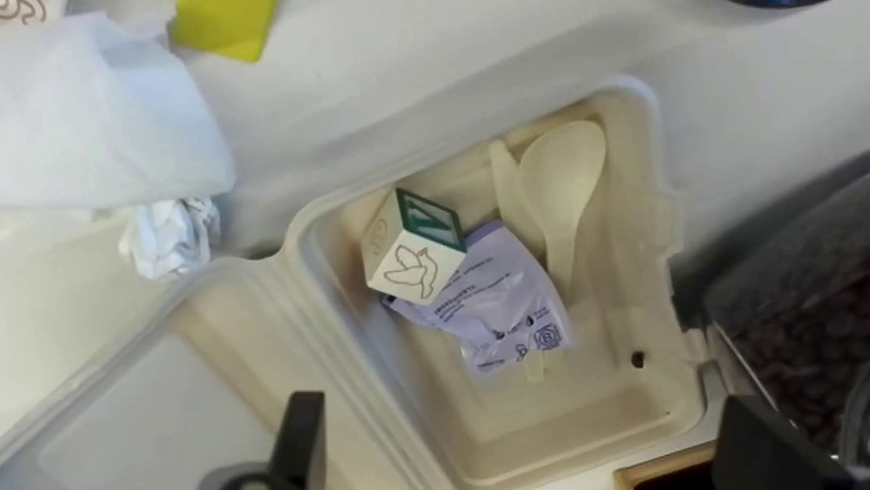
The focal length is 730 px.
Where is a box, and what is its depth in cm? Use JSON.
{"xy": [413, 238], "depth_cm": 27.7}
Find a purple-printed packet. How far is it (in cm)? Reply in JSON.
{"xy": [498, 308], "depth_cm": 33.6}
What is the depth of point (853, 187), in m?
0.289
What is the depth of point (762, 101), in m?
0.291
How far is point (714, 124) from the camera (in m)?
0.296
